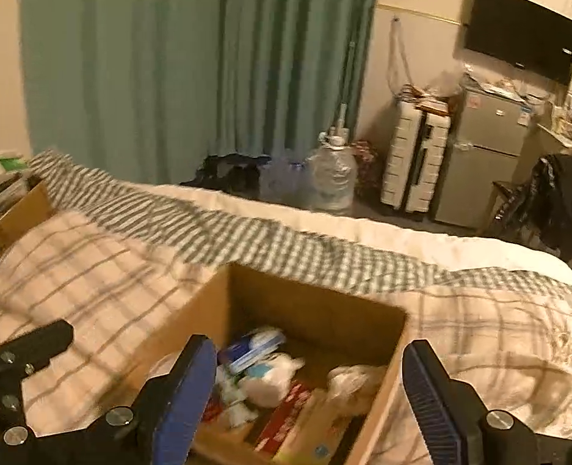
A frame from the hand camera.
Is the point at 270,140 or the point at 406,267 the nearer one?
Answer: point at 406,267
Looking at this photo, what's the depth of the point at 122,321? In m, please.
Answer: 0.43
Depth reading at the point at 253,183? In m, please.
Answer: 2.23
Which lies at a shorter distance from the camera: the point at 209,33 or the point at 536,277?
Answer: point at 536,277
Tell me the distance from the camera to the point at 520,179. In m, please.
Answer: 1.85
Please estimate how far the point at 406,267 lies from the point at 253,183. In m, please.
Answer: 1.72
